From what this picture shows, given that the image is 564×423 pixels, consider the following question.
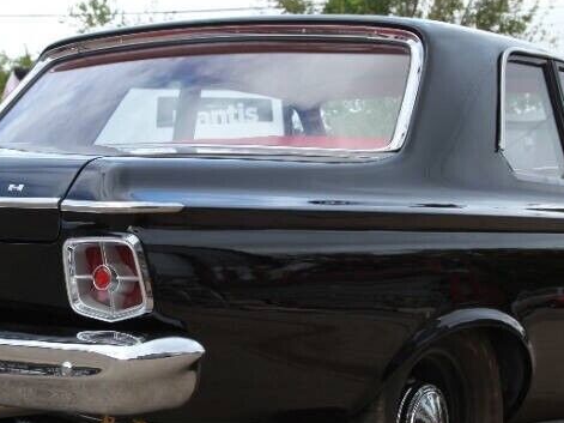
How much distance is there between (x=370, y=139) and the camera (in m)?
4.68

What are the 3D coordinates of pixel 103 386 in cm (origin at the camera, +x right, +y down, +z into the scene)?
(-42, 41, 359)

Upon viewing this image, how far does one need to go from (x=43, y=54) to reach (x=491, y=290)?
1.97 m

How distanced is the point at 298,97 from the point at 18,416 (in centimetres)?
140

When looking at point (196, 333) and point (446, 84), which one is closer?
point (196, 333)

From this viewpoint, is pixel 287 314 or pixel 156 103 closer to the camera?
pixel 287 314

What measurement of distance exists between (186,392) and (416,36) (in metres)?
1.69

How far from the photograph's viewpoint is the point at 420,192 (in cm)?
448

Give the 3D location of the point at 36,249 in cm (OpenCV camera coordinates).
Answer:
(-60, 9, 375)

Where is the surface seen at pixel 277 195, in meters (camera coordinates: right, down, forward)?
(-0.01, -0.04, 4.01)

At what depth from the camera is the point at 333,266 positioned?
4090 mm

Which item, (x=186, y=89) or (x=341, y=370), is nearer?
(x=341, y=370)

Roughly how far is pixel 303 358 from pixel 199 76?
4.42ft

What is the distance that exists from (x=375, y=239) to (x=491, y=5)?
63.1 ft

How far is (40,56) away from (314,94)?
1.25 meters

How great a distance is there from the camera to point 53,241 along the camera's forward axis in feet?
12.3

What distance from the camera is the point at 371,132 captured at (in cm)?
471

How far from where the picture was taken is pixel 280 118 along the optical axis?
4.81 meters

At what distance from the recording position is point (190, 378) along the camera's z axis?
3693mm

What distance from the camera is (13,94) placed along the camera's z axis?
18.2 feet

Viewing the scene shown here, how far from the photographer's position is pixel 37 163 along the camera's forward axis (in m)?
3.85
